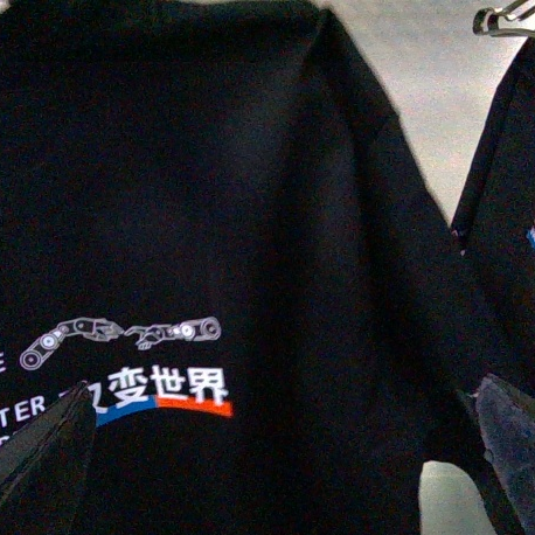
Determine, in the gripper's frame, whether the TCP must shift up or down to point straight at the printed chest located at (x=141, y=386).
Down.
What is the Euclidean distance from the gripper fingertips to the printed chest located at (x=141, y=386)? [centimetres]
23.4 cm.
